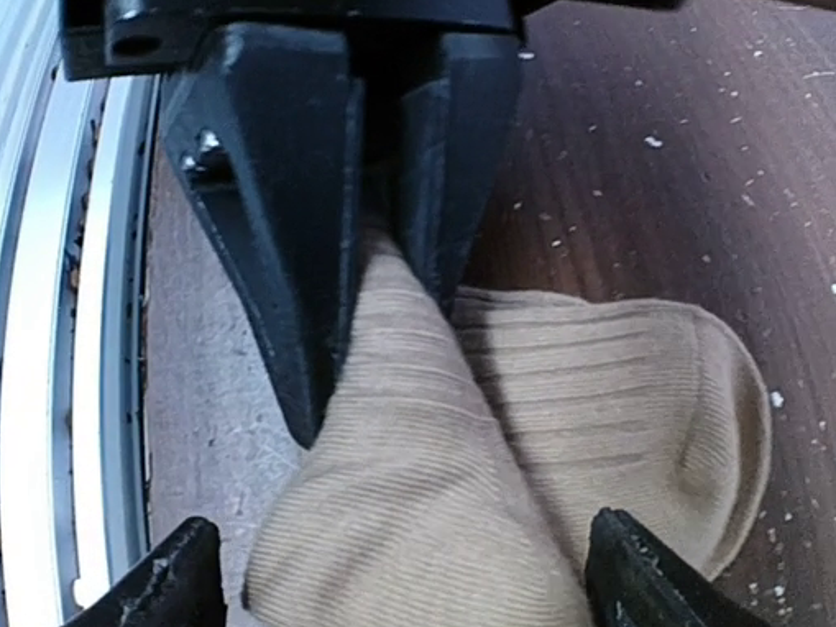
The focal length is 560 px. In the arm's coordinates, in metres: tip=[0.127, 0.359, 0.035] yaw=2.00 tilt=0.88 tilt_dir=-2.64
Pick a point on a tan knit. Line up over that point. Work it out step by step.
Tan knit: pixel (413, 534)
Spot straight below the gripper: (406, 550)
Error right in the picture ≈ 0.003 m
Error up in the picture ≈ 0.003 m
Picture right, in the arm's axes = (cos(yaw), sin(yaw)) = (cos(2.00), sin(2.00)) = (-0.416, 0.909)
Picture up, in the arm's axes = (-sin(yaw), cos(yaw)) = (-0.909, -0.416)
Move = error right × picture right + error up × picture up = 0.003 × (-0.416, 0.909) + 0.003 × (-0.909, -0.416) = (-0.004, 0.001) m
New position = tip + move = (0.127, 0.359) + (-0.004, 0.001) = (0.123, 0.360) m
Length of the move = √((-0.004)² + 0.001²) = 0.004 m
Already lined up (within 0.02 m)? 0.004 < 0.02, so yes
